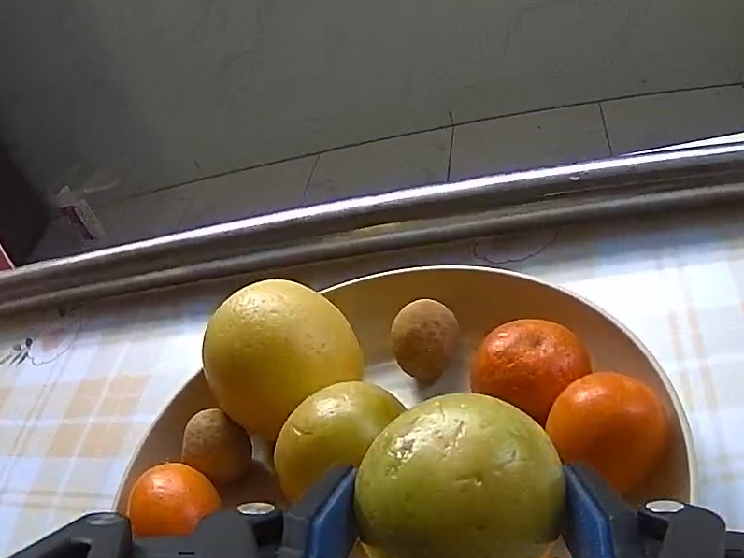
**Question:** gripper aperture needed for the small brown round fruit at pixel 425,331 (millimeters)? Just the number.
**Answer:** 26

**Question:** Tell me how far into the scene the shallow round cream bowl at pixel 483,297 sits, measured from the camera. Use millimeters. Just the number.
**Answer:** 262

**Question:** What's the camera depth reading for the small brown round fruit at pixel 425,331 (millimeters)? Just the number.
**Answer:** 252

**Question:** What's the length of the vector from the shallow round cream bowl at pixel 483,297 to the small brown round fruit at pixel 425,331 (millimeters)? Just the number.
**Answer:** 27

